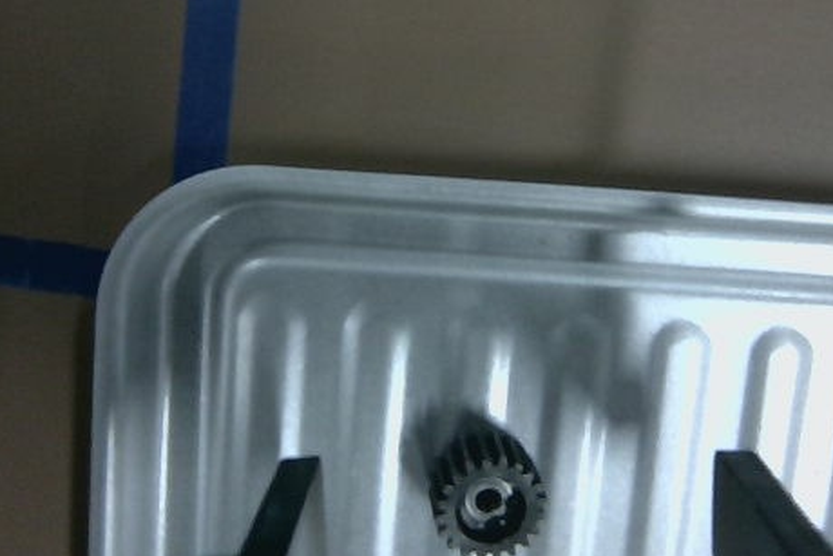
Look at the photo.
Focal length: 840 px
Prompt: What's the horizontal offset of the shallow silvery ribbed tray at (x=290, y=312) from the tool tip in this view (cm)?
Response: Around 4.3 centimetres to the left.

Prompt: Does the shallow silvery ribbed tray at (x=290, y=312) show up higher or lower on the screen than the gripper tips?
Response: The shallow silvery ribbed tray at (x=290, y=312) is higher in the photo.

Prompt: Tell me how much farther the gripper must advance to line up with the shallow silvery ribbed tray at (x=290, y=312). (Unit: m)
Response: Roughly 0.006 metres.

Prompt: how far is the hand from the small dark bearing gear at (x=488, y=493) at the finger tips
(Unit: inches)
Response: Around 0.2 inches, I'd say.

